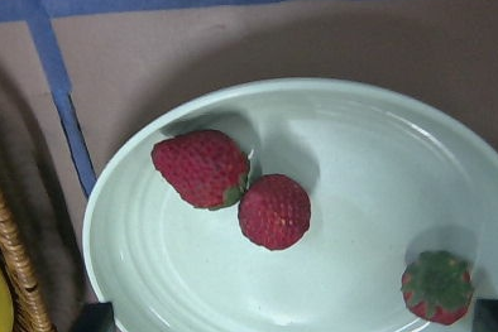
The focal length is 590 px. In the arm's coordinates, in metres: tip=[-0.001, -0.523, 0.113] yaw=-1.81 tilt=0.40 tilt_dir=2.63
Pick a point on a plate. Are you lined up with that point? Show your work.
Plate: pixel (303, 326)
Spot straight below the gripper: (307, 138)
Offset right in the image ≈ 0.001 m
Offset up in the image ≈ -0.117 m
Image right, in the arm's axes = (cos(yaw), sin(yaw)) = (cos(-1.81), sin(-1.81)) = (-0.237, -0.972)
Image up, in the arm's axes = (-sin(yaw), cos(yaw)) = (0.972, -0.237)
Move = offset right × image right + offset up × image up = 0.001 × (-0.237, -0.972) + (-0.117) × (0.972, -0.237) = (-0.114, 0.027) m
Target = tip + move = (-0.001, -0.523) + (-0.114, 0.027) = (-0.115, -0.496) m
Length of the move = √((-0.114)² + 0.027²) = 0.117 m
Lined up (within 0.02 m)? 0.117 ≥ 0.02, so no
